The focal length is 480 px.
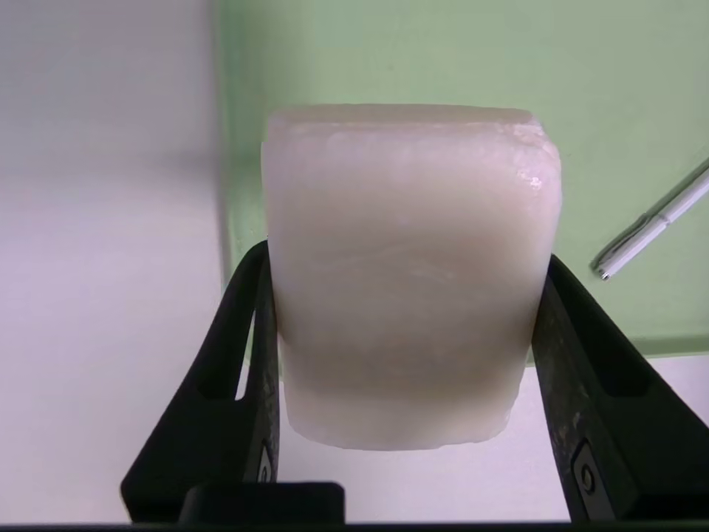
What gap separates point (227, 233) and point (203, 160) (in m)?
0.038

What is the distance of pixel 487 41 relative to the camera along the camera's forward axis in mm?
237

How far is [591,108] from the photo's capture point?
253mm

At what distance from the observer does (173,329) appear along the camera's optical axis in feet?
0.848

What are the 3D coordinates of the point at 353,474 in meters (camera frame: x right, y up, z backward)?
(-0.001, -0.132, -0.300)

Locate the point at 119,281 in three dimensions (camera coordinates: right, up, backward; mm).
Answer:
(-122, -8, -248)

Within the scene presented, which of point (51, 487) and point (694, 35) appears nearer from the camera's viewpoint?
point (694, 35)

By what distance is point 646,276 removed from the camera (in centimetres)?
28.6

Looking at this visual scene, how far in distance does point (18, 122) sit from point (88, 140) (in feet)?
0.101

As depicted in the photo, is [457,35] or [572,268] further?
[572,268]

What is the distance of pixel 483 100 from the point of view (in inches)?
9.63

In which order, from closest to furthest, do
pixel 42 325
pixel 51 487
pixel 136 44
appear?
pixel 136 44
pixel 42 325
pixel 51 487

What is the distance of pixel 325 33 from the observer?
226 millimetres

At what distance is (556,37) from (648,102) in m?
0.066

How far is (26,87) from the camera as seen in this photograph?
218 millimetres

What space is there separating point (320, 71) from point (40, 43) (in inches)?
4.93

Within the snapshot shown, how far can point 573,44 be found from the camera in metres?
0.243

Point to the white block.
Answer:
[407, 273]
